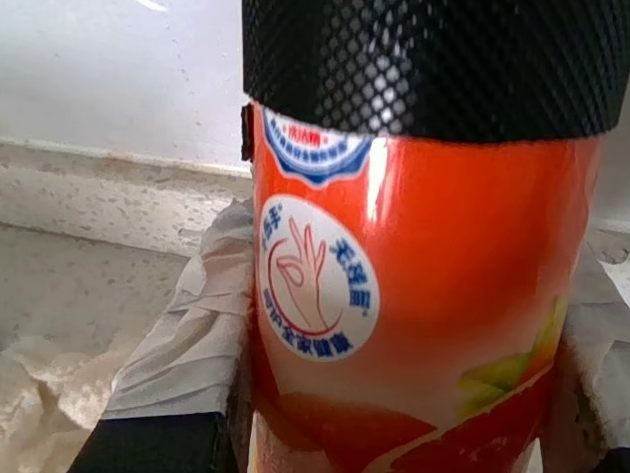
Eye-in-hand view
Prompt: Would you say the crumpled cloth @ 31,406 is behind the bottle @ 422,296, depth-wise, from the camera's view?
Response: Yes

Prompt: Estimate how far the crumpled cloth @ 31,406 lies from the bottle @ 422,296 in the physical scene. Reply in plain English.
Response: Taking depth into account, the bottle @ 422,296 and the crumpled cloth @ 31,406 are 19.5 cm apart.

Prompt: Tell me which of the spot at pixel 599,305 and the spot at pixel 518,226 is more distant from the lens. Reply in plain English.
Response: Comparing the spot at pixel 518,226 and the spot at pixel 599,305, the more distant object is the spot at pixel 599,305.

